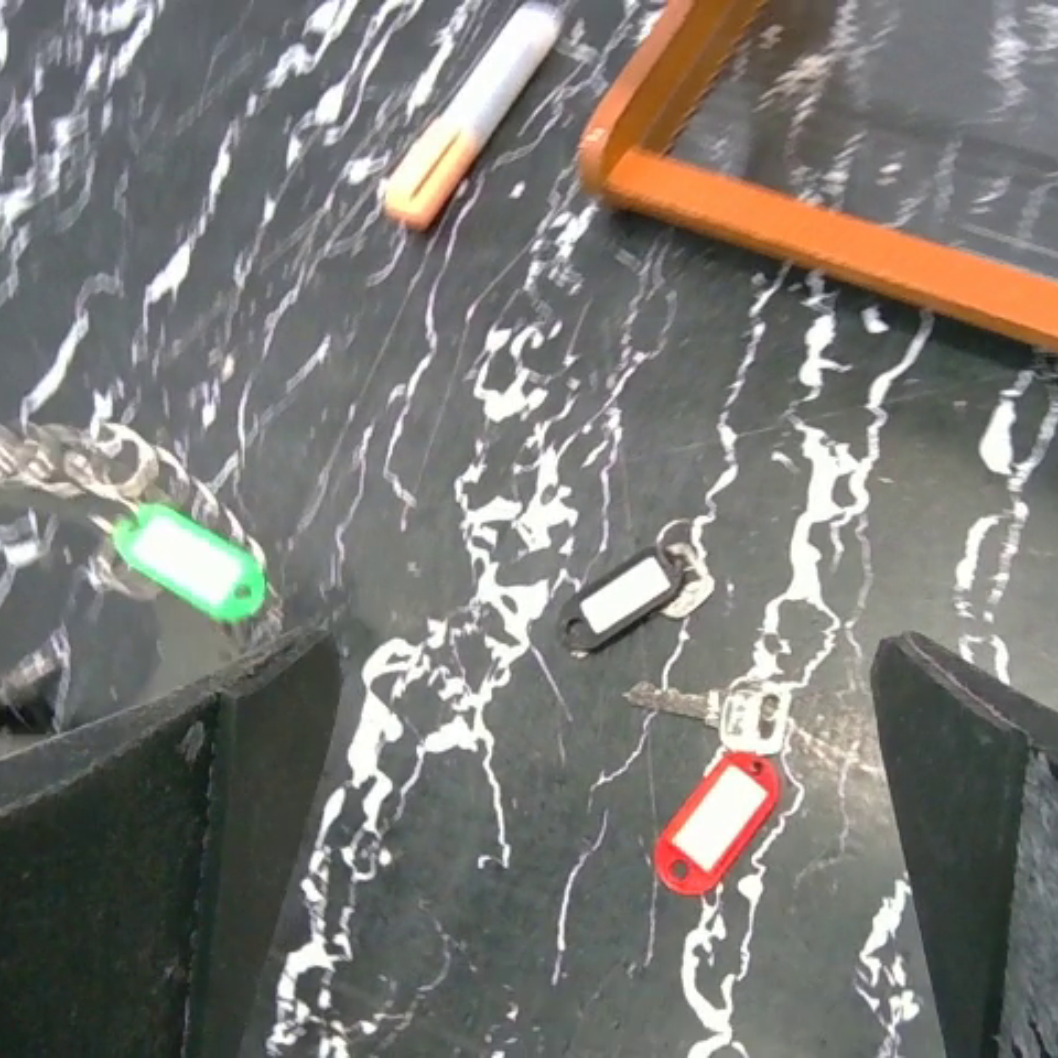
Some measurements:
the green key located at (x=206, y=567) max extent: 5 cm
